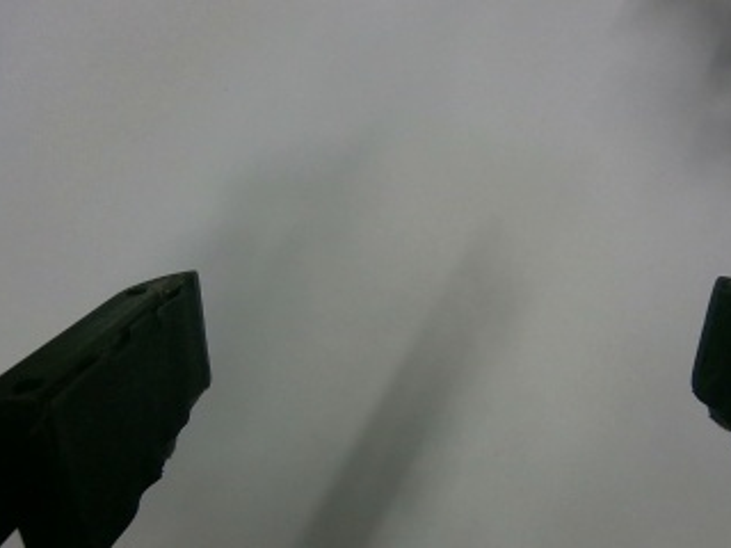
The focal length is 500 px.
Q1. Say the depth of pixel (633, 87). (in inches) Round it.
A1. In camera coordinates, pixel (633, 87) has a depth of 9 inches.

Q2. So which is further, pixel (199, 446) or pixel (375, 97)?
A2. Of the pair pixel (199, 446) and pixel (375, 97), the one farther out is pixel (375, 97).

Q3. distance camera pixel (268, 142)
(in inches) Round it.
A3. As far as I can tell, pixel (268, 142) is 9 inches from the camera.

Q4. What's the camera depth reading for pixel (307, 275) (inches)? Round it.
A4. Pixel (307, 275) lies at roughly 8 inches from the camera.

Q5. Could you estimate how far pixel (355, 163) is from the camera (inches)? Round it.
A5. The camera is separated from pixel (355, 163) by 9 inches.

